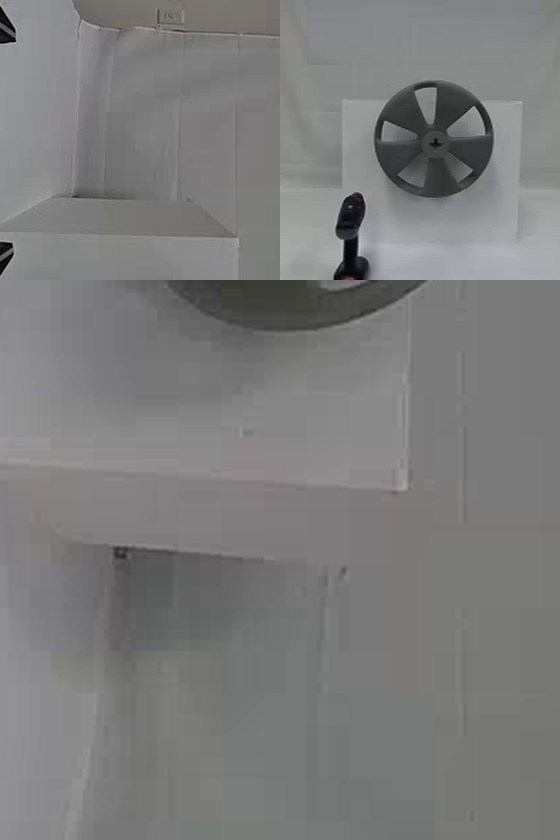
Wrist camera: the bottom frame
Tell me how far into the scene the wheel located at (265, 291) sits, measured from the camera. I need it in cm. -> 43.5
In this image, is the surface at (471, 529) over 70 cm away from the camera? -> Yes.
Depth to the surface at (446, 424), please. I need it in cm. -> 115.8
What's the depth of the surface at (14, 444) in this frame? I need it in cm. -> 50.0
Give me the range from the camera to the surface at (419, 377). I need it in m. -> 1.183
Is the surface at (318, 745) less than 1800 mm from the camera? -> Yes.
